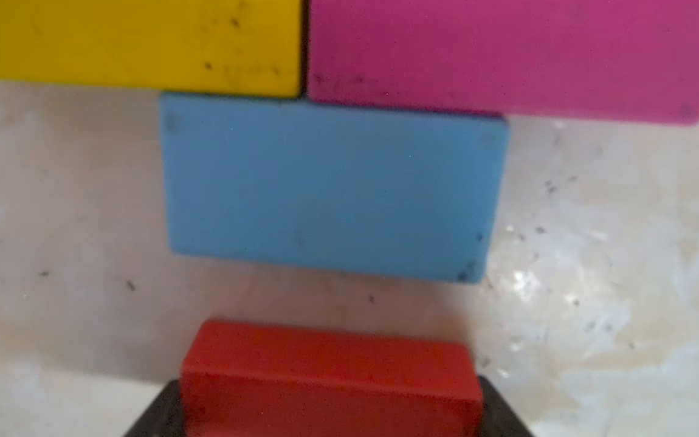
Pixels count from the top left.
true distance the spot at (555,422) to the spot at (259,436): 7.0 cm.
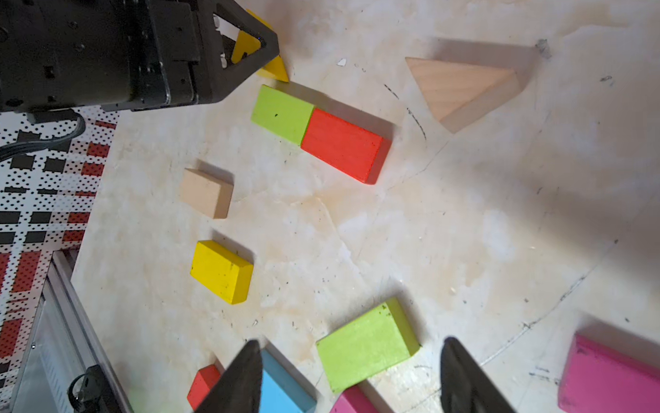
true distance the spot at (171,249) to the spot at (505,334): 31.2 cm.
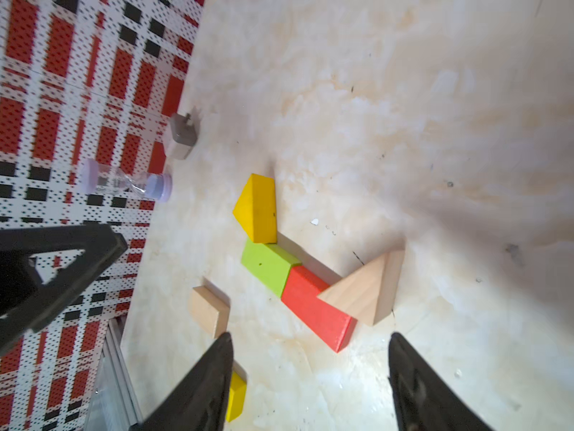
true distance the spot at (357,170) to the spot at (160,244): 34.9 cm.
